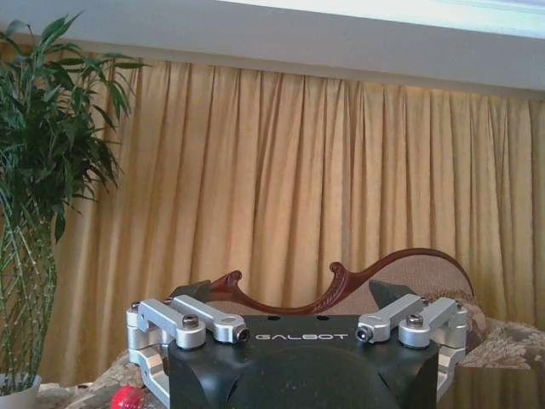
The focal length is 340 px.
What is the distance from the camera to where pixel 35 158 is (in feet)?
5.085

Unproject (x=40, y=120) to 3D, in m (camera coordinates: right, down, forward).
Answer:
(-1.094, -0.415, 1.553)

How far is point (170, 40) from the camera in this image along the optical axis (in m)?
2.086

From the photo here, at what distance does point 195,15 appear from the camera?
1828 mm

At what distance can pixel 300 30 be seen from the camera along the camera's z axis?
1.903m

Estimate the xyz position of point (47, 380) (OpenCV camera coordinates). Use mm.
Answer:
(-1456, 1097, 2132)

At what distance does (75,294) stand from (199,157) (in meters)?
1.225

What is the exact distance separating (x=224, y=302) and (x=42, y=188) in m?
1.042

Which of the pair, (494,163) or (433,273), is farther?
(494,163)

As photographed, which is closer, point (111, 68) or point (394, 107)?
point (111, 68)

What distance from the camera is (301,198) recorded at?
2440mm

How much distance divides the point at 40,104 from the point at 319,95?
70.32 inches

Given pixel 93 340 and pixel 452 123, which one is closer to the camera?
pixel 93 340

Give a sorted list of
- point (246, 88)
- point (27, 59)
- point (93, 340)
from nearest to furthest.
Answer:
1. point (27, 59)
2. point (93, 340)
3. point (246, 88)

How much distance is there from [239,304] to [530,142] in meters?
2.640

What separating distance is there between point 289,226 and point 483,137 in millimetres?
1733

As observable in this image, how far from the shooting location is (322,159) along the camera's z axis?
2.474 metres

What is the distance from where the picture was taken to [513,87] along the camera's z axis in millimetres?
2402

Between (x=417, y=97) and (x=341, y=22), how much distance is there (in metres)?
1.149

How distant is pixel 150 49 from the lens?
2297 millimetres

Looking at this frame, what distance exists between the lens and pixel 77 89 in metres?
1.763

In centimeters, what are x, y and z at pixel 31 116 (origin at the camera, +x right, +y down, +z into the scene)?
(-111.6, -42.8, 152.8)

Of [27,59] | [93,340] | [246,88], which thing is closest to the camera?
[27,59]
